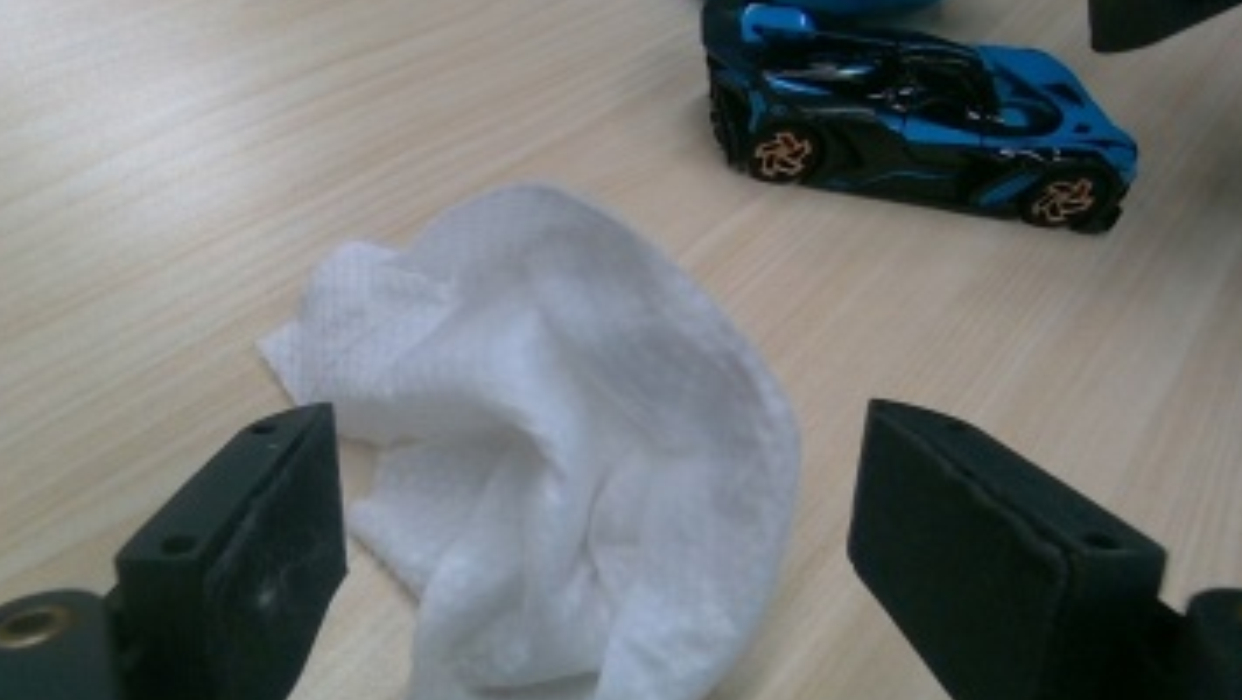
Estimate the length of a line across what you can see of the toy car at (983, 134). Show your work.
Physical size ≈ 13.4 cm
Edge pixels: (712, 70), (1134, 171)
Size in the image = √((1134 - 712)² + (171 - 70)²) = 434 px
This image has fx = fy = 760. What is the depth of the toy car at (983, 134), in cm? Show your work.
Distance = focal length × physical size / size in the image = 760 × 13.4 / 434 = 23.5 cm
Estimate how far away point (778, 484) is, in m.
0.122
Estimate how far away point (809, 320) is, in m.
0.211
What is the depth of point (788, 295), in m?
0.216
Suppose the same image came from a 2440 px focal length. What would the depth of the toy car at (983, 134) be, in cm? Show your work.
Distance = focal length × physical size / size in the image = 2440 × 13.4 / 434 = 75.3 cm
